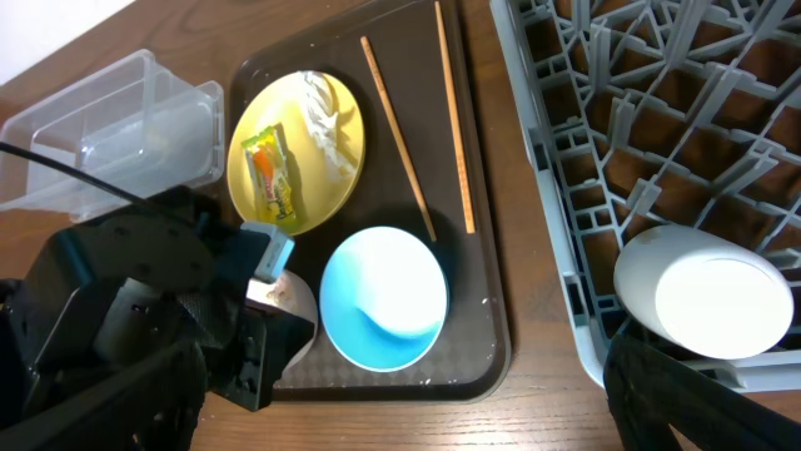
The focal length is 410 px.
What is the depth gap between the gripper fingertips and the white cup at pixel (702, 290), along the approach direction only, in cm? 9.8 cm.
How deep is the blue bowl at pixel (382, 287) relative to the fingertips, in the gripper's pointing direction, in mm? 253 mm.
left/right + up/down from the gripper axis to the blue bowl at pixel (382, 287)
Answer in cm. Left 1.5 cm, down 14.3 cm.
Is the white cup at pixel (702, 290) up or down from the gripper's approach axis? Down.
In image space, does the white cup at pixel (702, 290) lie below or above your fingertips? Above.
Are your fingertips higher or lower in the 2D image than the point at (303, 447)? Higher.
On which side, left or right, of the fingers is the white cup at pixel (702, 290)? Right.
